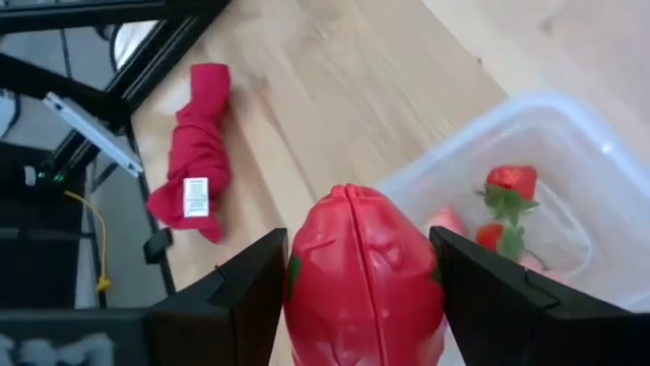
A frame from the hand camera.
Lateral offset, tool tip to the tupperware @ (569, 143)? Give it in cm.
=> right by 12.1
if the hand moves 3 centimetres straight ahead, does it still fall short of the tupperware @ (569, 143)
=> yes
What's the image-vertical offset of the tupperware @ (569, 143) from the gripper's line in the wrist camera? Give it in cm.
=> up by 1.5
